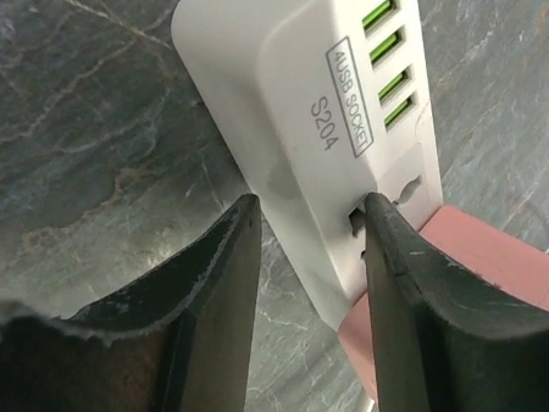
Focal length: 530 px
Estimate the distance between the camera and the white power strip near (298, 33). Answer in centimetres.
Answer: 10.2 cm
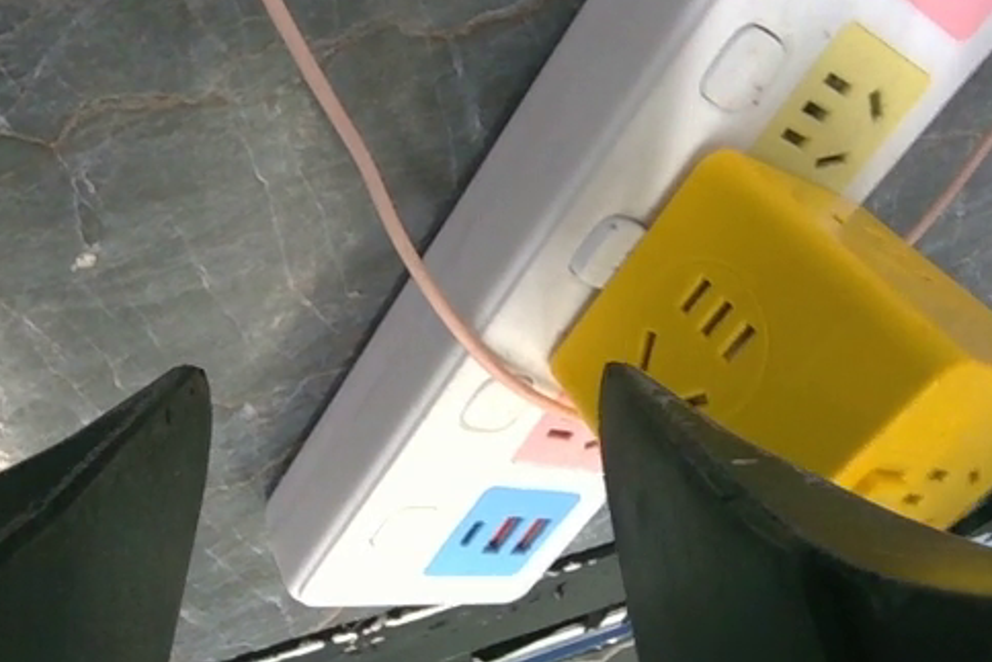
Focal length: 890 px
Estimate the distance between the camera and the yellow plug near (775, 304). Answer in centimetres.
Answer: 14.7 cm
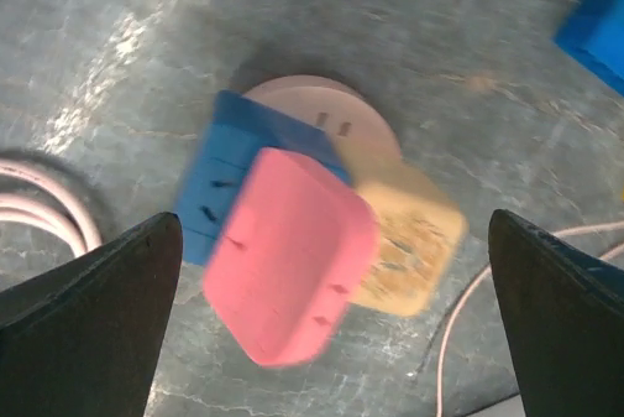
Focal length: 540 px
Estimate the distance between the camera and the pink charger near (297, 245). Answer in centimetres.
Answer: 17.6 cm
